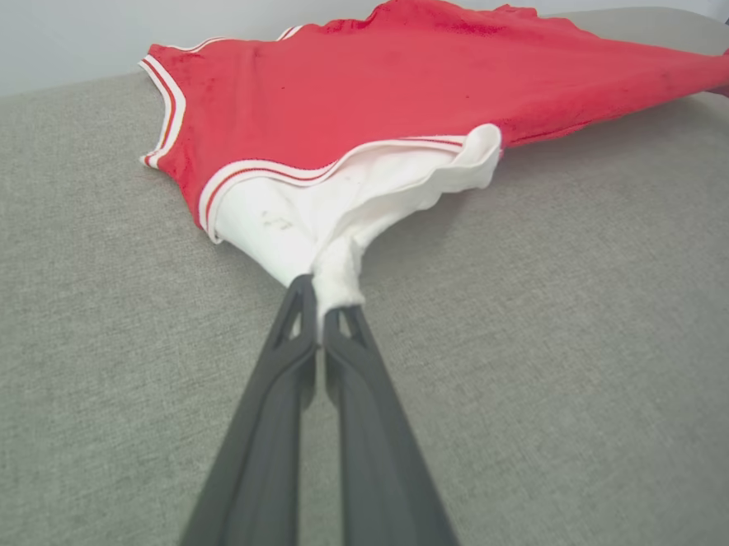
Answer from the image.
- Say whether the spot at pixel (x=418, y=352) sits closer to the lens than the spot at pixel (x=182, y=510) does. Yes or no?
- No.
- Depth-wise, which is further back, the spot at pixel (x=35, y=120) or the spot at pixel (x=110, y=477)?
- The spot at pixel (x=35, y=120).
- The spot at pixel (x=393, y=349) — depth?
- 0.187 m.
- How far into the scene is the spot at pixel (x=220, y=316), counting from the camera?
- 0.186 m.
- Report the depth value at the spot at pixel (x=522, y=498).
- 0.164 m.
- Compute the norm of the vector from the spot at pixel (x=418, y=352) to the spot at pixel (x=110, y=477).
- 0.133 m.
